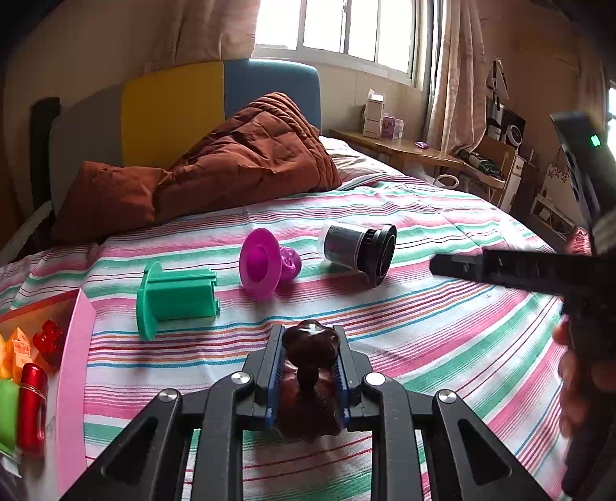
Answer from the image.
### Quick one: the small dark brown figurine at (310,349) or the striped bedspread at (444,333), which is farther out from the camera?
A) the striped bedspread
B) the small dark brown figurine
A

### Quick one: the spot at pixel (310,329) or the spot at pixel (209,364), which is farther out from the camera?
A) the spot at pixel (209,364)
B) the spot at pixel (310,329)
A

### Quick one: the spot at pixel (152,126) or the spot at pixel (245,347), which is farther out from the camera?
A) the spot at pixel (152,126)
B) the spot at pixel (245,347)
A

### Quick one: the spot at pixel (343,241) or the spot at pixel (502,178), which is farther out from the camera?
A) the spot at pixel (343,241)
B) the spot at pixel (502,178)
B

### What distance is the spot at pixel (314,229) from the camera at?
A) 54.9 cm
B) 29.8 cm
B

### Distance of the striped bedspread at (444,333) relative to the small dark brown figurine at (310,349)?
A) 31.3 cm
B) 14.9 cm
B

